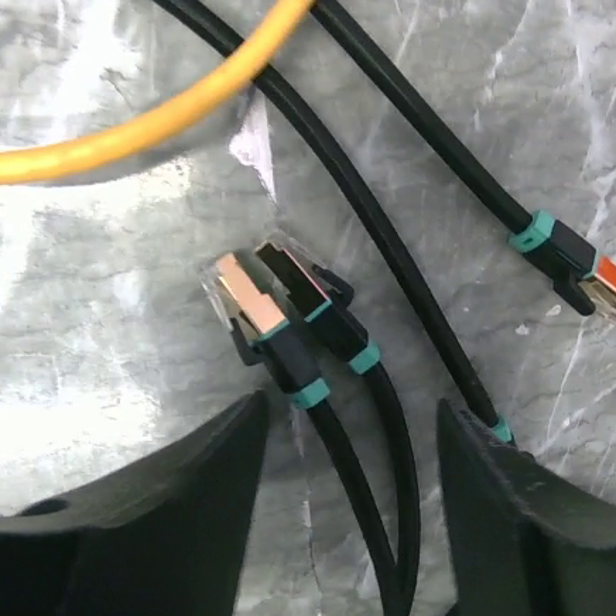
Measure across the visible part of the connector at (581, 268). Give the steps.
True size ≈ 1.5 cm
Endpoints: (558, 294), (597, 253)
Size in the image = sqrt((597 - 558)^2 + (294 - 253)^2) = 57 px
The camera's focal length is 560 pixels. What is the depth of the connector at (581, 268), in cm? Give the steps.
Distance from the camera = focal length * true size / size in the image = 560 * 1.5 / 57 = 14.7 cm
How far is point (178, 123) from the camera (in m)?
0.117
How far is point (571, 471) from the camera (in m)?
0.181
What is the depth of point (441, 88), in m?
0.141
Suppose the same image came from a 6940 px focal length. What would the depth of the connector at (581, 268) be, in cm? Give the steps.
Distance from the camera = focal length * true size / size in the image = 6940 * 1.5 / 57 = 182.6 cm
